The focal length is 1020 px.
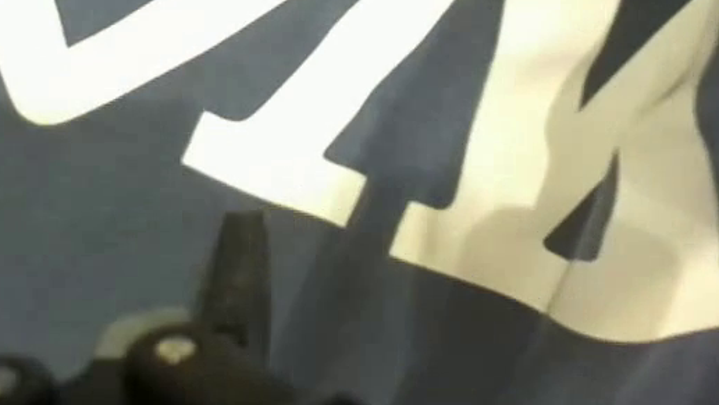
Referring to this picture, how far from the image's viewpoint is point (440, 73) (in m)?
0.227

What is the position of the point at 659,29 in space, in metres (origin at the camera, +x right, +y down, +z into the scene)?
(0.066, -0.038, 0.222)

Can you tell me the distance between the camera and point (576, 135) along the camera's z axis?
0.232 m

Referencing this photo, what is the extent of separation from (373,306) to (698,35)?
0.095m

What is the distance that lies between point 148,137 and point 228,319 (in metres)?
0.106

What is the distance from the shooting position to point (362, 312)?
0.788 feet

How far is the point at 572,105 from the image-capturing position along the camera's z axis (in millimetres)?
232

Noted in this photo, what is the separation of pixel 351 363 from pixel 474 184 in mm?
51

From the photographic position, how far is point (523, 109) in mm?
231

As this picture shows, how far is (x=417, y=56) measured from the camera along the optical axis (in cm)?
22.5

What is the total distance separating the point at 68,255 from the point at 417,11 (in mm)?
96

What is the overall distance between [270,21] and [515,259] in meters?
0.078

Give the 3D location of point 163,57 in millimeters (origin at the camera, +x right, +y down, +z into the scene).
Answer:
(-42, -31, 218)

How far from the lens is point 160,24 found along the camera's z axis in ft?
0.707

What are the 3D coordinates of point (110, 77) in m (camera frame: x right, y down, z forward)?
(-0.054, -0.027, 0.218)

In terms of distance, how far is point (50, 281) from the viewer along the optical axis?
232 mm

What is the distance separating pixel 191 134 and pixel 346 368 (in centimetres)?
6.5

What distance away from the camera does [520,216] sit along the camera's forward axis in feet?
0.779
